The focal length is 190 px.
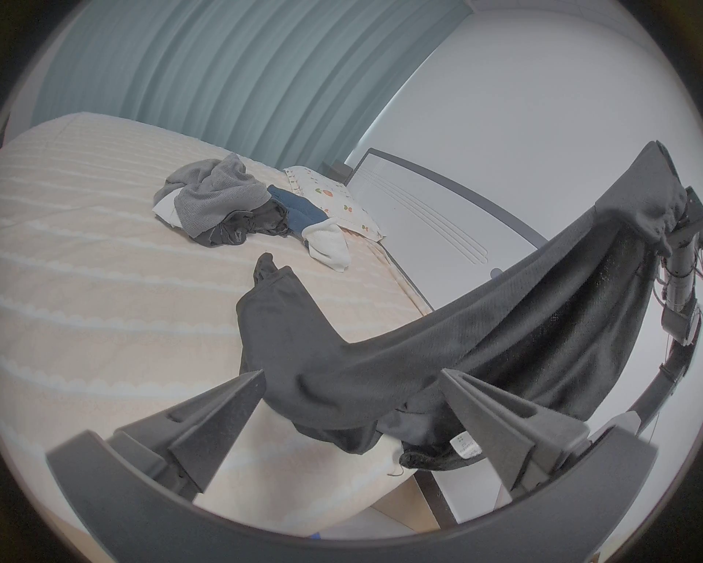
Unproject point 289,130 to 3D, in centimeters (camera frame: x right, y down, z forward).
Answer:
(-45.7, -112.7, 115.3)

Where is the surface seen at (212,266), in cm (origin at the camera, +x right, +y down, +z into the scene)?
(-23.2, -2.5, 27.9)

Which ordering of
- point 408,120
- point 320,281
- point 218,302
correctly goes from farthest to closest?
point 408,120, point 320,281, point 218,302

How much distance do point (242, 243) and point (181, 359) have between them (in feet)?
0.90

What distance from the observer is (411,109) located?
3.215 ft

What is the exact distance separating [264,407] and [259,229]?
389 mm

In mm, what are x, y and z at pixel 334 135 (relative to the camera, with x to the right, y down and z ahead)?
(-128, -1210, 1336)

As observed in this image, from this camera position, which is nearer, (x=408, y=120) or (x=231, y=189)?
(x=231, y=189)

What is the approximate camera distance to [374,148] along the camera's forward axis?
3.937ft

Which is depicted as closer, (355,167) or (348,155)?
(355,167)

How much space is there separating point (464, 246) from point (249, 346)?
27.13 inches

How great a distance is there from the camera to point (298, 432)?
0.18 metres

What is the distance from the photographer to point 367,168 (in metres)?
1.15

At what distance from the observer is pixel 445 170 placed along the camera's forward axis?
2.373ft

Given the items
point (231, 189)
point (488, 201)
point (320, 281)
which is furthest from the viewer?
point (488, 201)

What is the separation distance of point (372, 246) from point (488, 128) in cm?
77.3

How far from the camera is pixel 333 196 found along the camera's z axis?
78.8 cm

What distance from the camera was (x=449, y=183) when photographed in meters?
0.69

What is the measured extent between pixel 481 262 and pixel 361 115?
5.022ft

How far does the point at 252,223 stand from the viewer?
1.329 ft

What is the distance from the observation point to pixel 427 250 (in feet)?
2.37

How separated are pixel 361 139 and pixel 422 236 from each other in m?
1.23

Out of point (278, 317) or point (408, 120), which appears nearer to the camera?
point (278, 317)
